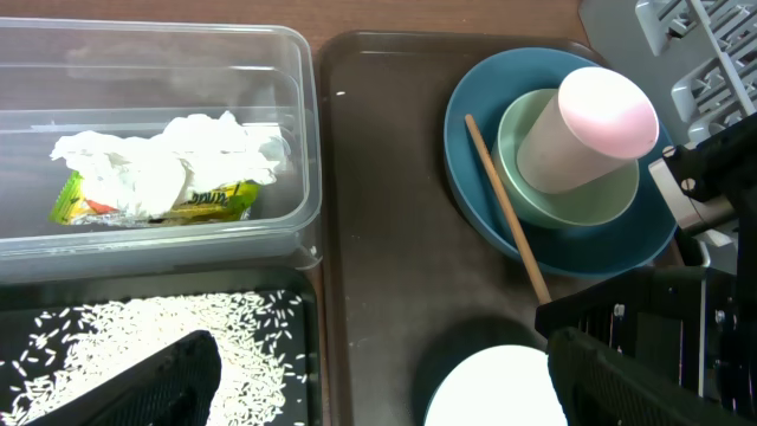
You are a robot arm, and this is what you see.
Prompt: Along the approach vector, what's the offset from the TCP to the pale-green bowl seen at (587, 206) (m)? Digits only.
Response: 0.201

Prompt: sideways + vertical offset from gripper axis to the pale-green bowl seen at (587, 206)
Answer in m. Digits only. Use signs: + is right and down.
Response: 0.162, 0.054

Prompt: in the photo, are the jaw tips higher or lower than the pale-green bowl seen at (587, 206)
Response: lower

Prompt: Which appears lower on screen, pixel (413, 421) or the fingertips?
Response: pixel (413, 421)

